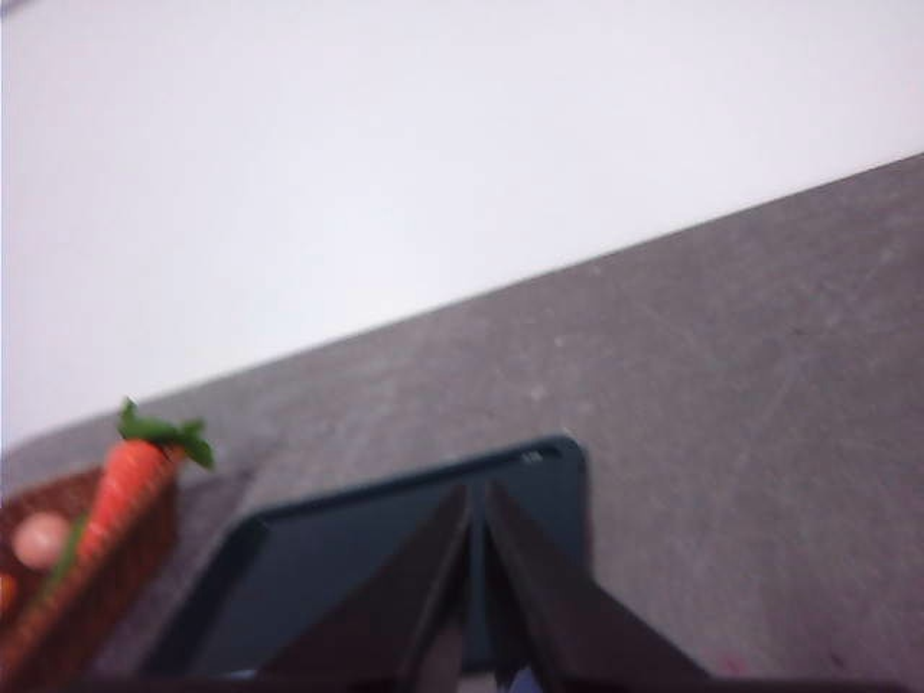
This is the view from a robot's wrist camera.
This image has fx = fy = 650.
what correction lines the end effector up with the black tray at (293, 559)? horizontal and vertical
117 mm left / 213 mm down
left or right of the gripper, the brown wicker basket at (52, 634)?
left
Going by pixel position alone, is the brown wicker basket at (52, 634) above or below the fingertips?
below
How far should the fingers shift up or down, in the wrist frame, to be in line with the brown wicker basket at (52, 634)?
219 mm down
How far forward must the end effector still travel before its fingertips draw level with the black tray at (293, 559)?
242 mm
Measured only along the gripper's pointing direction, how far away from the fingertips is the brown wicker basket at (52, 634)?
185 mm
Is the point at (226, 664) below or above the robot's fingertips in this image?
below
